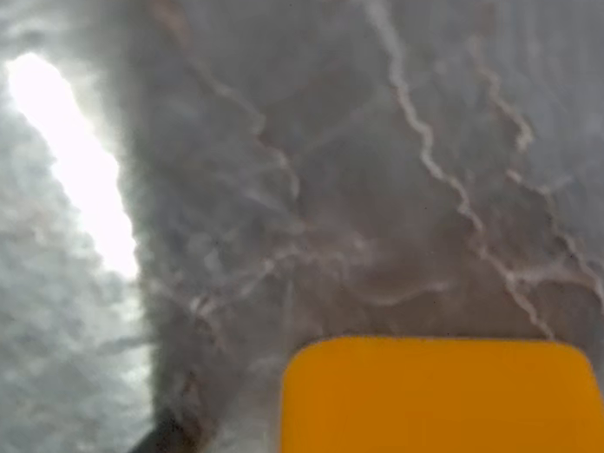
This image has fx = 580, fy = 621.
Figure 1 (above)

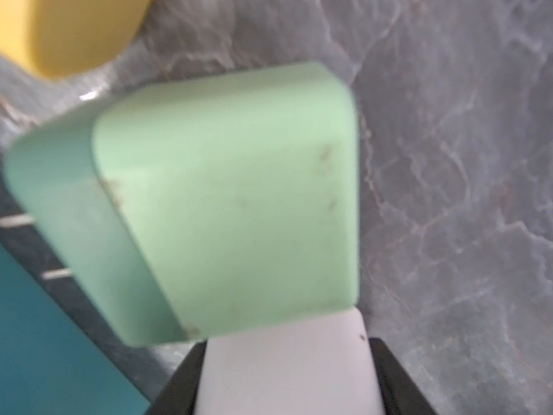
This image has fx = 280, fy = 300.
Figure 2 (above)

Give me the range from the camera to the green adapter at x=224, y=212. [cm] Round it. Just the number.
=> 4
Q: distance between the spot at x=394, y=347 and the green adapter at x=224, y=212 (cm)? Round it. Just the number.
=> 10
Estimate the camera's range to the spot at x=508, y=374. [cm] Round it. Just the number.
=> 12
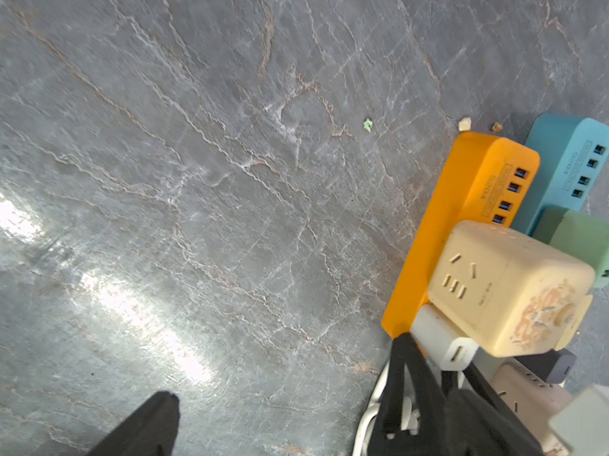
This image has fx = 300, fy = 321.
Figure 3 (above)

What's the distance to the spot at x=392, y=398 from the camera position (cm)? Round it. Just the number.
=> 18
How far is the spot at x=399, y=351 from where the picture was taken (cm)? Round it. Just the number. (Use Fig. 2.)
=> 11
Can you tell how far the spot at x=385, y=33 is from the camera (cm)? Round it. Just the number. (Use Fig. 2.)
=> 5
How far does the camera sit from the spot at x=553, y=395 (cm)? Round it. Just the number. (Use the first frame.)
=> 8
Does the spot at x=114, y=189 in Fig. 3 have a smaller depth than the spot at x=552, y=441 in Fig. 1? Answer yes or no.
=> No
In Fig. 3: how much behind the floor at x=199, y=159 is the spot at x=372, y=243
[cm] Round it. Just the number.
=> 6
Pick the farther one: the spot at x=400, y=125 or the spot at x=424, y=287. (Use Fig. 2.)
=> spot at x=424, y=287
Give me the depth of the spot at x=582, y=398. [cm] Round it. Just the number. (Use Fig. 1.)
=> 8
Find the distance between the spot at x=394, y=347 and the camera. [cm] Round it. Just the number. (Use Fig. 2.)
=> 10
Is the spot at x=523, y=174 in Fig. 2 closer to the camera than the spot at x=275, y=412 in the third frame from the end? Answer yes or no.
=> Yes
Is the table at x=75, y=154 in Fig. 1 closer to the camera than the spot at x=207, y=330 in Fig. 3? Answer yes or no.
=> Yes
